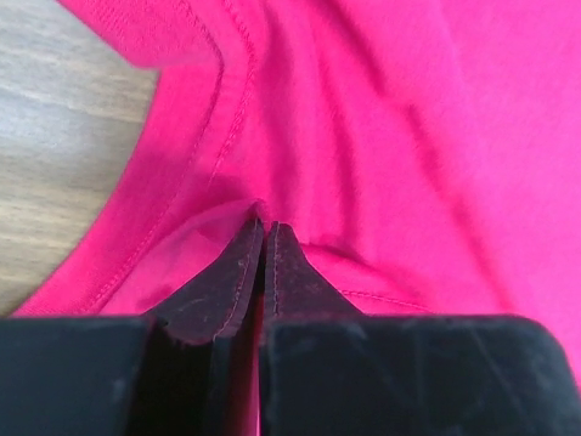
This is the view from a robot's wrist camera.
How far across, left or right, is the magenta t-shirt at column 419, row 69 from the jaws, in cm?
Measured sideways from the fingers, the position of the magenta t-shirt at column 419, row 69 is 4.9 centimeters to the right.
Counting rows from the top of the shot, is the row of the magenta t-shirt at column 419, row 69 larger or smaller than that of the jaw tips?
The row number is smaller for the magenta t-shirt at column 419, row 69.
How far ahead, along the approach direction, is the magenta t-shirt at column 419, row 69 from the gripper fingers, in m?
To be level with the magenta t-shirt at column 419, row 69, the gripper must still advance 0.042 meters.
